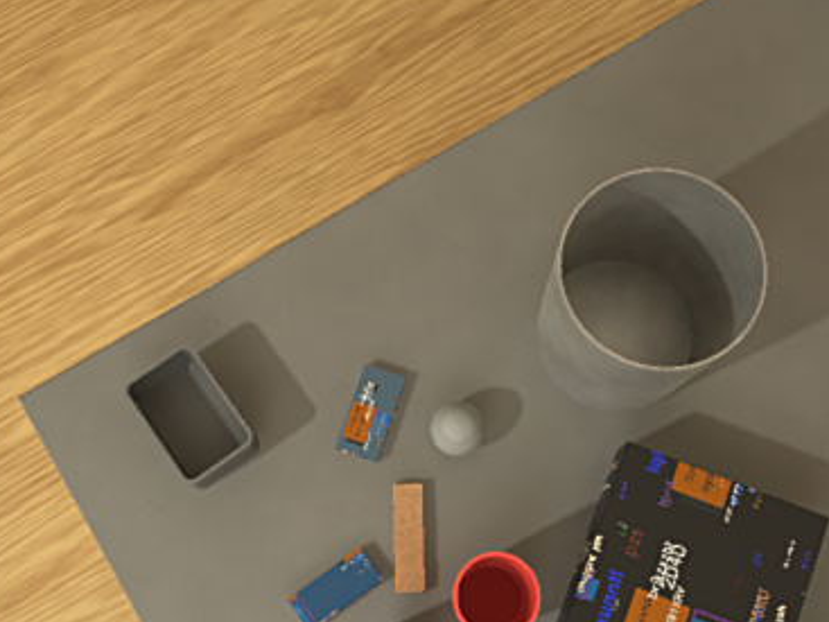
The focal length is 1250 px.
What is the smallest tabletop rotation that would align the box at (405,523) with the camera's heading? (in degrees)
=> 1°
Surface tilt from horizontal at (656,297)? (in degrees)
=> 0°
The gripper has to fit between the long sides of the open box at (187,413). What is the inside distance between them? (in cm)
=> 5.4 cm
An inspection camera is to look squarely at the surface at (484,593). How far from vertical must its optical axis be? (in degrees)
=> 0°
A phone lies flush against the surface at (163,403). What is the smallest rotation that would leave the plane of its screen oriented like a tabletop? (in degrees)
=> 0°
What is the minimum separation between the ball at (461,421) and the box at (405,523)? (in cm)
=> 2.8 cm
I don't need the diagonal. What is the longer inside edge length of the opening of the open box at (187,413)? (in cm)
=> 8.5 cm
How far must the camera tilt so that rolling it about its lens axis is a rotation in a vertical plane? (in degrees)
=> 76°
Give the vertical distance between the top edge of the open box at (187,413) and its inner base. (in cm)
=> 4.1 cm
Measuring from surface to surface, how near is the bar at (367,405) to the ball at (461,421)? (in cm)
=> 3.0 cm
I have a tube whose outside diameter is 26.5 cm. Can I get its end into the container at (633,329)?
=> no
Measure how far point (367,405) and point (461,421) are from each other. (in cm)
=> 7.8 cm
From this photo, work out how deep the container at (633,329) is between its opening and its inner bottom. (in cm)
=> 18.6 cm
